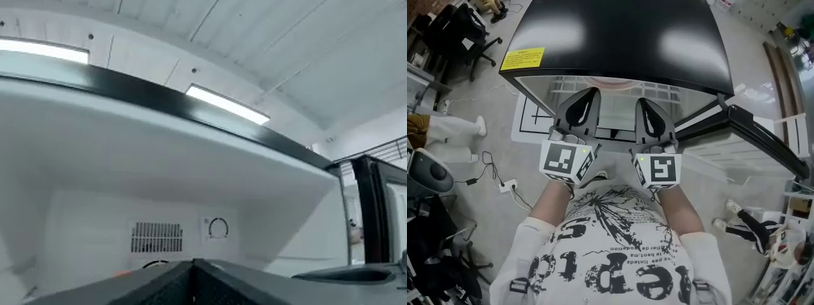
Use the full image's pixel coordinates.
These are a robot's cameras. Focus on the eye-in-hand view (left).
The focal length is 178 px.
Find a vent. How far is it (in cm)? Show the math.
Position in the image: (157, 236)
Edge pixels: (157, 222), (157, 253)
Span in pixels = 253 - 222 = 31 px
Actual span ~ 5.1 cm
Depth = focal length * actual span / span in pixels = 178 * 5.1 / 31 = 29.3 cm
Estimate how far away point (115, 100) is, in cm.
8.5
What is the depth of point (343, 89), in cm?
195.2
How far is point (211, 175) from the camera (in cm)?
17.0
